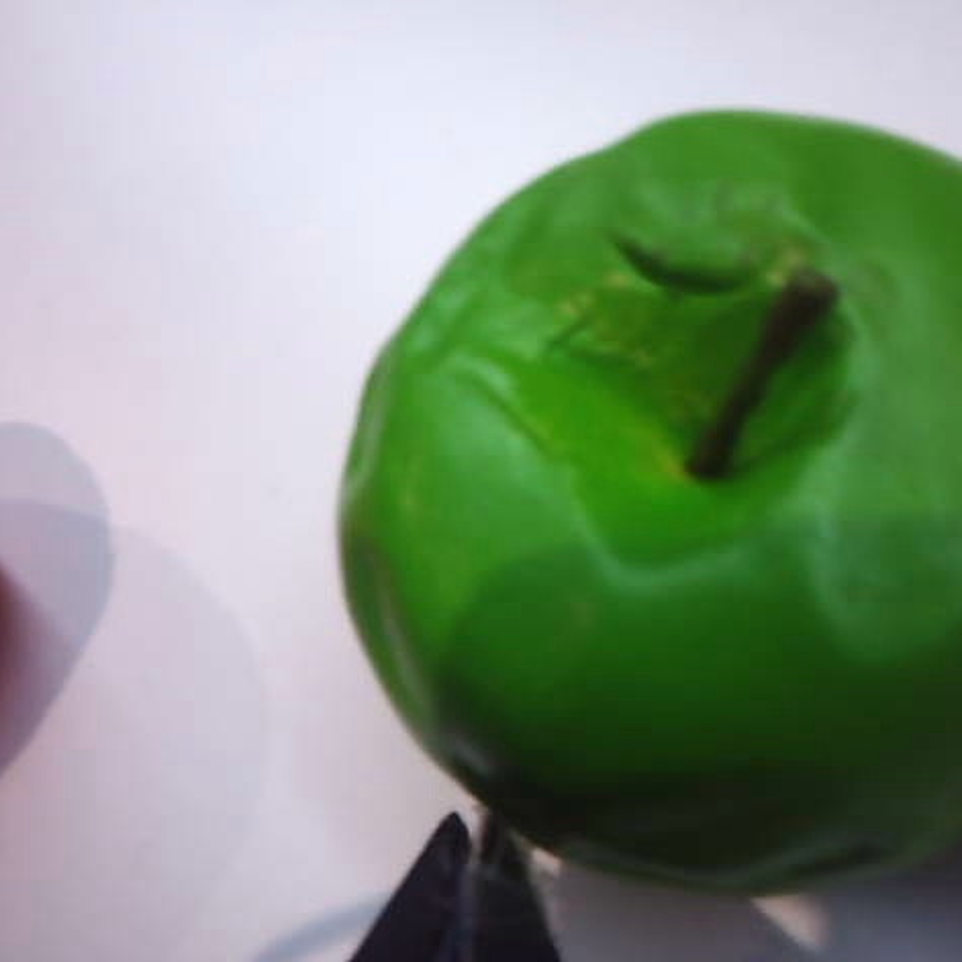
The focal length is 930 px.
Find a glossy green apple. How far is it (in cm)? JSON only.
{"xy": [768, 675], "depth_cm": 6.5}
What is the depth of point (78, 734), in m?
0.155
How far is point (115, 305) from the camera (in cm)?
19.2
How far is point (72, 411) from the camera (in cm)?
18.3
